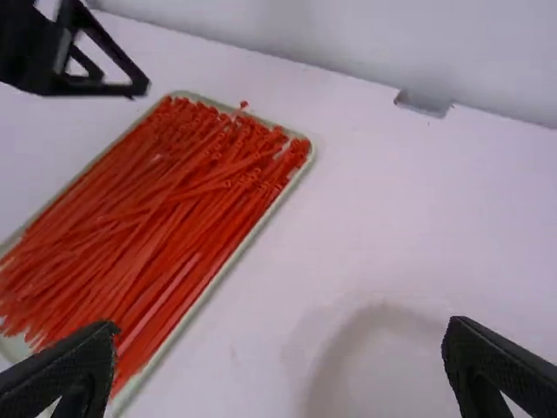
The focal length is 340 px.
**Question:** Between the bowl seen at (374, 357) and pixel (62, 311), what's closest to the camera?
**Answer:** the bowl seen at (374, 357)

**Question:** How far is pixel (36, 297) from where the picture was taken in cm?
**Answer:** 36.2 cm

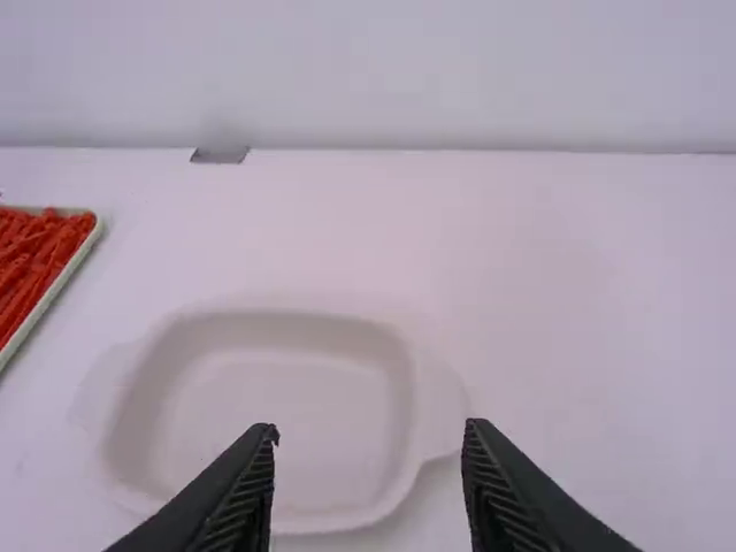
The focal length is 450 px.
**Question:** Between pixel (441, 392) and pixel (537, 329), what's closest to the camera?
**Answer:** pixel (441, 392)

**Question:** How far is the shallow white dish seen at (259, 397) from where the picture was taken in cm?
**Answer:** 31.5 cm

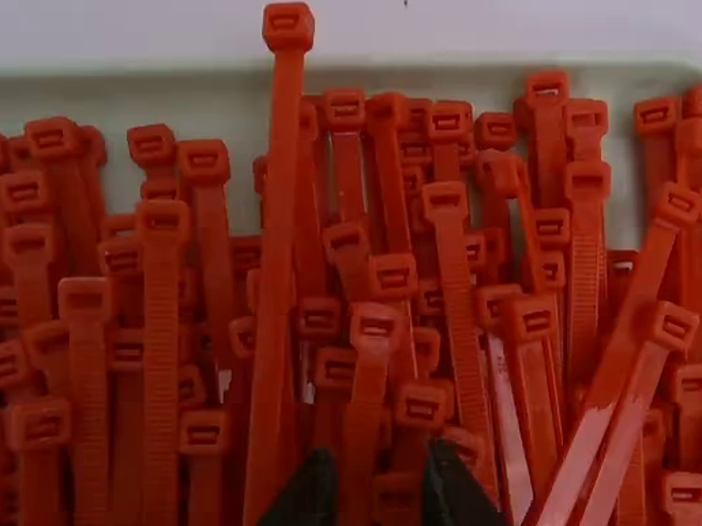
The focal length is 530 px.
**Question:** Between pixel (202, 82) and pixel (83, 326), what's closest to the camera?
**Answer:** pixel (83, 326)

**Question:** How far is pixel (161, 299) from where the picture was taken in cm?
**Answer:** 9.9 cm

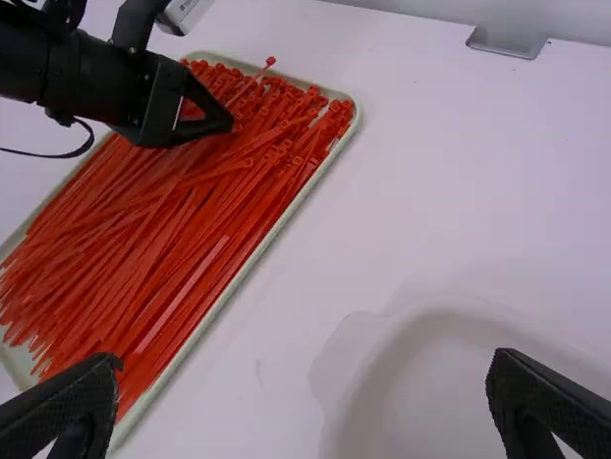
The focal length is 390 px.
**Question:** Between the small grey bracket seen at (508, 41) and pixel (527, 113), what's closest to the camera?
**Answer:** pixel (527, 113)

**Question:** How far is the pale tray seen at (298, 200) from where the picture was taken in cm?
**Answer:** 32.4 cm

